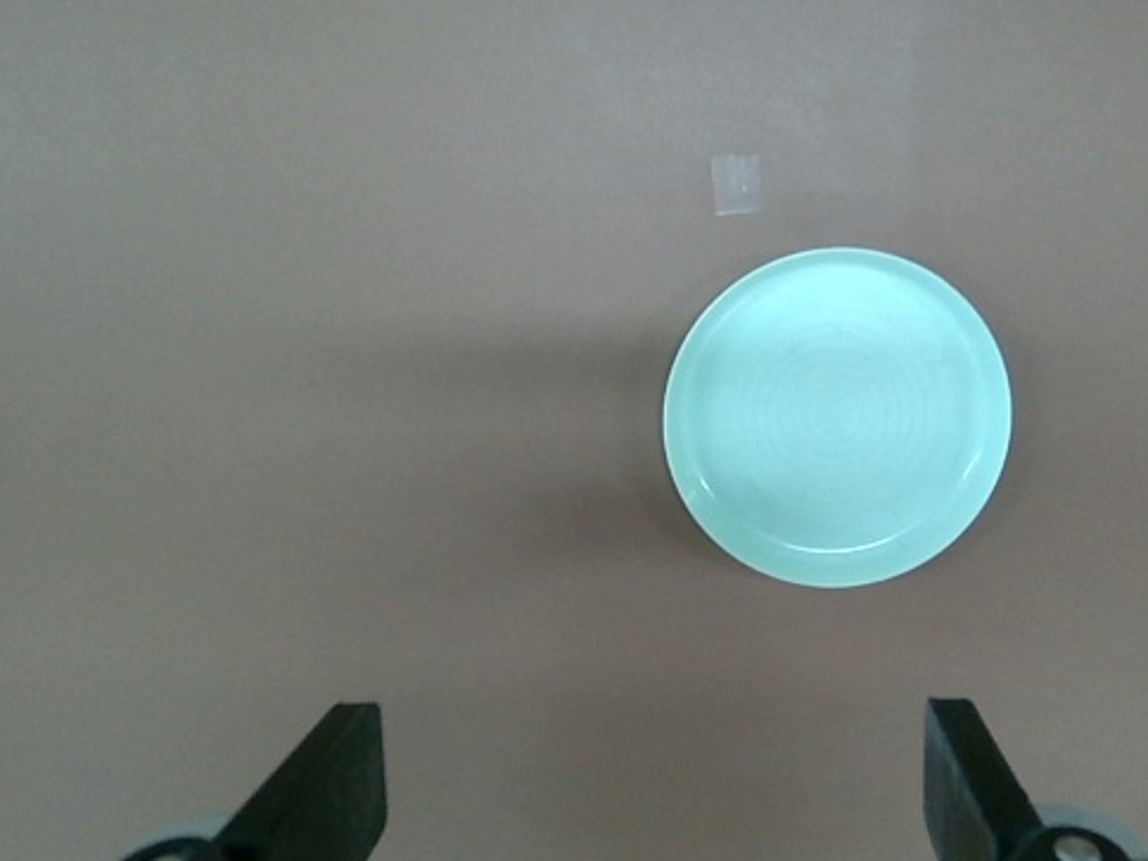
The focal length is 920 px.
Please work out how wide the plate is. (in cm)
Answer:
18.3 cm, roughly.
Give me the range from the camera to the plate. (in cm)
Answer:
It's about 49.6 cm away.
